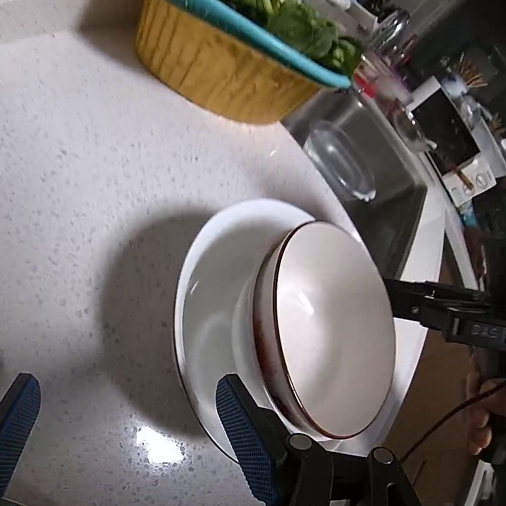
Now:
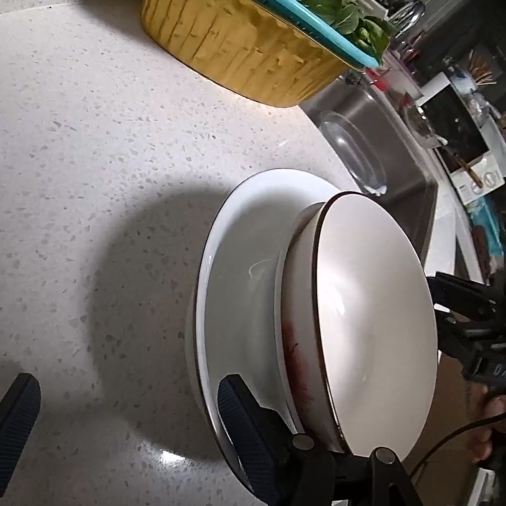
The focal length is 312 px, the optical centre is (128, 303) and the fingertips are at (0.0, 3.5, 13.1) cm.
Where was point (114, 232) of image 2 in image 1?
[110, 242]
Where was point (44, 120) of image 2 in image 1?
[52, 148]
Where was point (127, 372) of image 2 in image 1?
[121, 354]
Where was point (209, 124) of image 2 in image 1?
[192, 147]
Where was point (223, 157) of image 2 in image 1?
[203, 176]
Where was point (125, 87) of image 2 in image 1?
[120, 115]
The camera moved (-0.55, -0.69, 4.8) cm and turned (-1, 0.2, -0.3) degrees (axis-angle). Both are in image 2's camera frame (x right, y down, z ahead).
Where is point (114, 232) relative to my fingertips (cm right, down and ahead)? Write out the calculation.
In image 1: (110, 242)
Lens distortion: small
Corrected for the turn = (110, 242) rotated by (1, -0.2, 0.3) degrees = (109, 236)
Shift in x = 109 - 114 = -5 px, too small to triangulate
Depth ≈ 18.8 cm
Right of the camera = (x - centre x) * depth / focal length = (114 - 128) * 18.8 / 312 = -0.8 cm
Down from the camera = (y - centre y) * depth / focal length = (232 - 303) * 18.8 / 312 = -4.3 cm
From the fingertips = (right, down, depth) - fingertips = (-0.8, -4.3, 18.8) - (0.0, 3.5, 13.1) = (-0.8, -7.8, 5.7) cm
Between the fingers? no
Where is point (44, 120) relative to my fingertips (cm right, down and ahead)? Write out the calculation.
In image 1: (52, 148)
Lens distortion: too large to triangulate
Depth ≈ 19.1 cm
Right of the camera ≈ -6.1 cm
Down from the camera ≈ -13.2 cm
From the fingertips = (right, down, depth) - fingertips = (-6.1, -13.2, 19.1) - (0.0, 3.5, 13.1) = (-6.1, -16.7, 6.0) cm
Between the fingers? no
